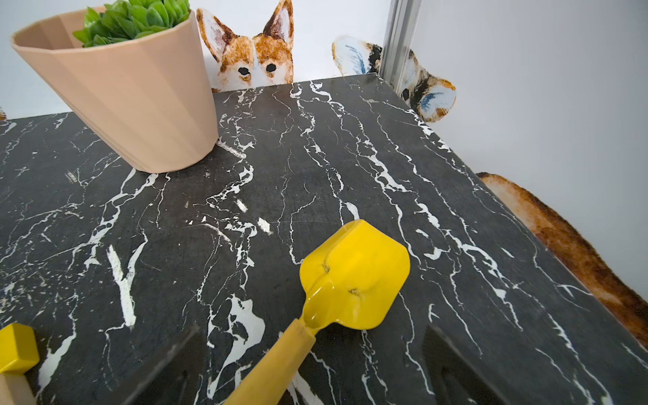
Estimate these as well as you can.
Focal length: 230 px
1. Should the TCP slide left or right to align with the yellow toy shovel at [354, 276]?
right
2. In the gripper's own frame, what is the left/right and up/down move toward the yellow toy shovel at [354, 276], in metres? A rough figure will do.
right 0.03; down 0.02
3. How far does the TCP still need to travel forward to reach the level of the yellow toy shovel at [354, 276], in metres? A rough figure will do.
0.05
